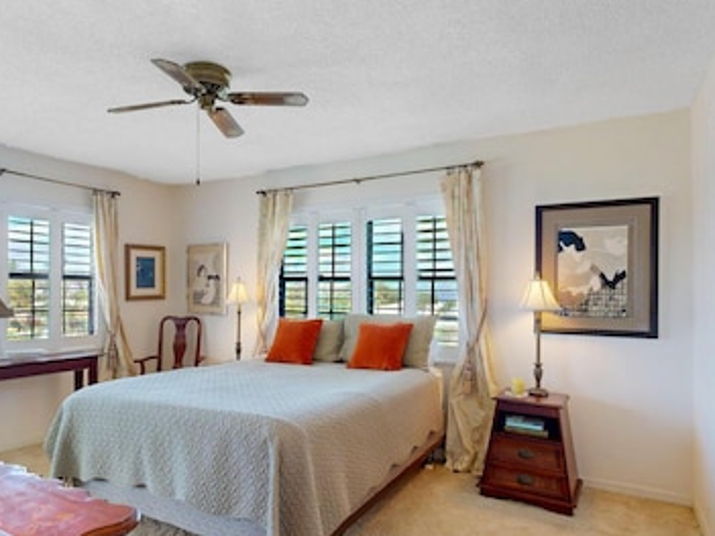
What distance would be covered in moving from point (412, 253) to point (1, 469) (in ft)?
10.7

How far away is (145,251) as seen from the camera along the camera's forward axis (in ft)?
16.1

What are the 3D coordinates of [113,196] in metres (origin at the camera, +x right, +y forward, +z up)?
(-2.36, 4.50, 0.68)

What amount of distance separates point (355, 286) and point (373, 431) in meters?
1.79

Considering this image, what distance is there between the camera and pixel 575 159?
3549 millimetres

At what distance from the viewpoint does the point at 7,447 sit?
12.1 ft

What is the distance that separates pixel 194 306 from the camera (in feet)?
16.8

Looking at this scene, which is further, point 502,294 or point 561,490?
point 502,294

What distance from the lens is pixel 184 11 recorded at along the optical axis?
2.00 meters

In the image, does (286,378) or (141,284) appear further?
(141,284)

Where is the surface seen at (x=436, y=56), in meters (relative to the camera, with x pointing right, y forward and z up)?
(0.37, 2.49, 1.04)

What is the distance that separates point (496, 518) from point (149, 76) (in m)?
3.13

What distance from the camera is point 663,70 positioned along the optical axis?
107 inches

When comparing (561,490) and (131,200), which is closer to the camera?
(561,490)

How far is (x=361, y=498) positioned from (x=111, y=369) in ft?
9.94

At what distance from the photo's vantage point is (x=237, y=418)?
214cm

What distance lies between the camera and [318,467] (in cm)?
216

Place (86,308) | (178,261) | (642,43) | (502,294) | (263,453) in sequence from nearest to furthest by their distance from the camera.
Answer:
(263,453) → (642,43) → (502,294) → (86,308) → (178,261)

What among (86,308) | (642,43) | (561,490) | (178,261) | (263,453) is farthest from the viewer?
(178,261)

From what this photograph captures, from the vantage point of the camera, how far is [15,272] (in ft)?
12.6

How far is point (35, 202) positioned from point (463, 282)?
142 inches

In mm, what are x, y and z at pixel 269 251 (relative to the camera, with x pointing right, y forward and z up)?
(-860, 4595, 148)

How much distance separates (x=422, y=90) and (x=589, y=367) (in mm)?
2157
